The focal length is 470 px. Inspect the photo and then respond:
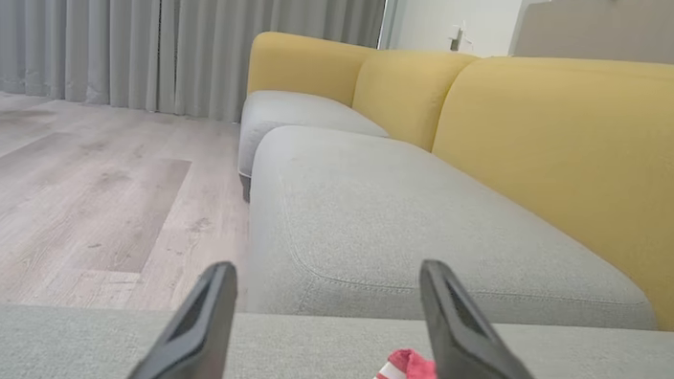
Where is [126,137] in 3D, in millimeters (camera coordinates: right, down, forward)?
(-1130, -279, 2516)

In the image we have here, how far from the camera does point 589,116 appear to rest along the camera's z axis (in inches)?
37.71

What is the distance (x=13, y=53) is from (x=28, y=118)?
0.912m

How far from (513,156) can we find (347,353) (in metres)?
0.969

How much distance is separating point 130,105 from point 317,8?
152.4 centimetres

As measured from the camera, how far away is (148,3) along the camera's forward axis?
3.283 m

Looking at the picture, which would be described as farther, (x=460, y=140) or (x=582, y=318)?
(x=460, y=140)

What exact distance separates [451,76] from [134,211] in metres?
1.170

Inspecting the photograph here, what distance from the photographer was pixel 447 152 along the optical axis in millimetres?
1548

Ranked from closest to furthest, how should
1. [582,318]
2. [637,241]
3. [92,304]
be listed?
[582,318], [637,241], [92,304]

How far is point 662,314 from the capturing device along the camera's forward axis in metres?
0.708

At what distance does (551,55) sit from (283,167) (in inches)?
43.12

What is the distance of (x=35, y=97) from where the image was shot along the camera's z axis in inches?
126.75

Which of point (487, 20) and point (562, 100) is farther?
point (487, 20)

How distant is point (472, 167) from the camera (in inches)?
54.15

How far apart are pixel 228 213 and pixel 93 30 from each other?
7.691ft

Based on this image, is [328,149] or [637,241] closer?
[637,241]

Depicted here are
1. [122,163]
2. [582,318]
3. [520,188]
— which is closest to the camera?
[582,318]

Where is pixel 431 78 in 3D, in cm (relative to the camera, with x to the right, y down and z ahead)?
(34.0, -40.1, 175.6)

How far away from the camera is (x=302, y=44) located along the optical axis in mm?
2750

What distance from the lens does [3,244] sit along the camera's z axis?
115.7cm

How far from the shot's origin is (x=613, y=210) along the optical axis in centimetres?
84.2

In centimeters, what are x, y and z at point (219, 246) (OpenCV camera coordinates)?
(-35.0, 17.0, 137.8)
